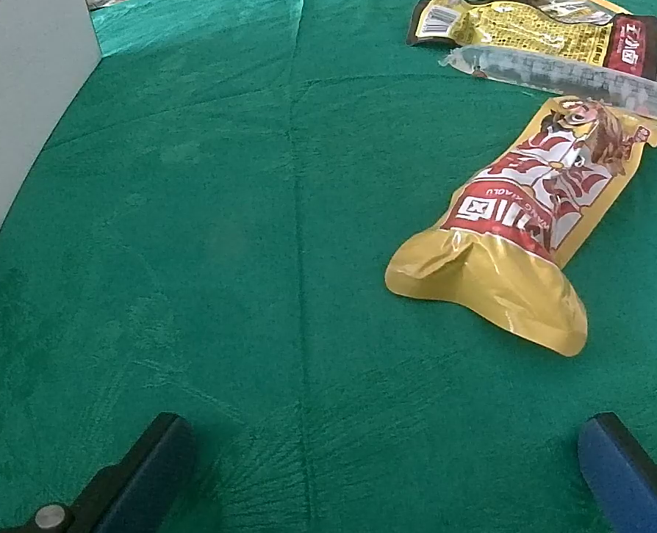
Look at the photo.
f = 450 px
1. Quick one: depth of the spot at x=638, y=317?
approximately 4.7 in
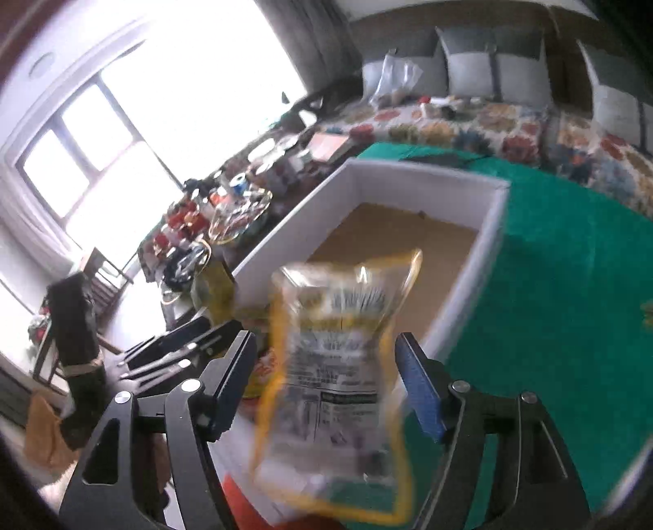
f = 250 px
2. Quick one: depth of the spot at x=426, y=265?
approximately 13.8 in
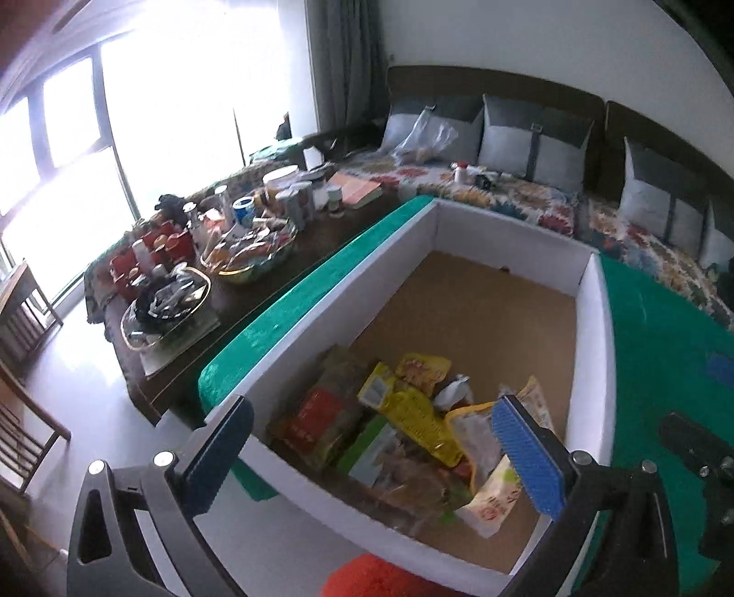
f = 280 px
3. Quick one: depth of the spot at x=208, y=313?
approximately 20.4 in
